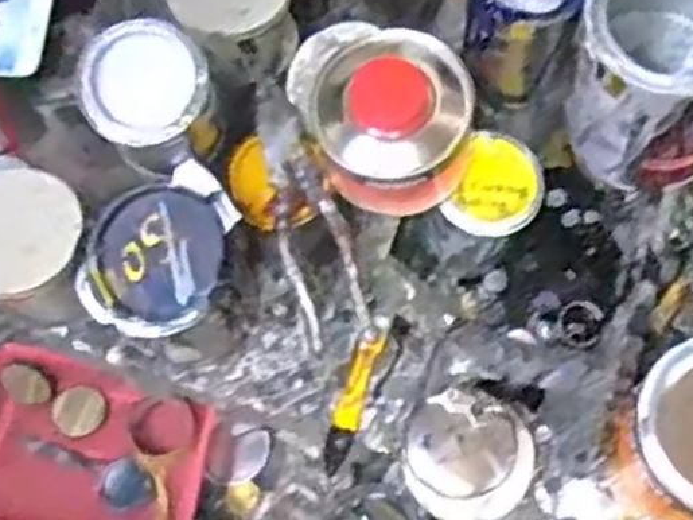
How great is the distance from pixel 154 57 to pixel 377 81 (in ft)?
0.436

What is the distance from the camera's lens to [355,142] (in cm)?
63.4

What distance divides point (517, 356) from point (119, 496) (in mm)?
734

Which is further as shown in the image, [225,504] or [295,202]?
[225,504]

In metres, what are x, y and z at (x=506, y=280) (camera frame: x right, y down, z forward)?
(0.122, 0.016, 0.740)

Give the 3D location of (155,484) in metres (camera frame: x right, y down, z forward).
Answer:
(-0.240, 0.283, 1.252)

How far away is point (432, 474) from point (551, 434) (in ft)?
0.294

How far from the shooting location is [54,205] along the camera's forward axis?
68.4 centimetres

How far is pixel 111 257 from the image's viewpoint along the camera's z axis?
635 mm

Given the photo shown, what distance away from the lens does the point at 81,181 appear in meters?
0.788

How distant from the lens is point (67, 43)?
2.337 feet

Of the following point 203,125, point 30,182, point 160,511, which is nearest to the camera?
point 203,125

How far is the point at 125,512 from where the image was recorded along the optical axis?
1.254 metres

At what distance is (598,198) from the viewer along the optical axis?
774 mm

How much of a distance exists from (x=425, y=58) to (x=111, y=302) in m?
0.251

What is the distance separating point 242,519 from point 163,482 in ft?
0.362

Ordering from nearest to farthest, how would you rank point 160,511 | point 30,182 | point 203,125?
1. point 203,125
2. point 30,182
3. point 160,511

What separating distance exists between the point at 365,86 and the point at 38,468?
34.78 inches

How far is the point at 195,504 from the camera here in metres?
1.249

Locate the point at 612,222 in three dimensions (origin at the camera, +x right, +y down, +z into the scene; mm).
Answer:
(209, -29, 756)

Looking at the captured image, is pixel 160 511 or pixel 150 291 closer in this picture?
pixel 150 291

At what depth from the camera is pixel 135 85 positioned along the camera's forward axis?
0.572m

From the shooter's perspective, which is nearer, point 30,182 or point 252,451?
point 30,182
